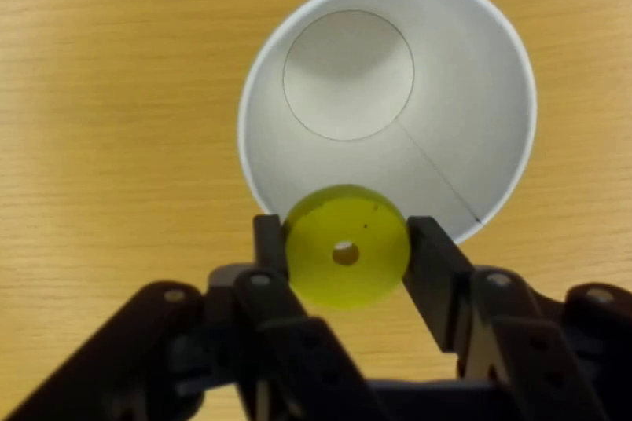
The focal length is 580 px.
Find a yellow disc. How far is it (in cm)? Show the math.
Position in the image: (354, 284)
Edges: (338, 185), (356, 307)
Span in pixels = sqrt((356 - 338)**2 + (307 - 185)**2) = 123 px
True span ~ 3.5 cm
Depth = focal length * true span / span in pixels = 580 * 3.5 / 123 = 16.5 cm
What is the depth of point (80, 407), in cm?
8.8
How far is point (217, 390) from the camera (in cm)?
33.7
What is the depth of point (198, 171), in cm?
29.5
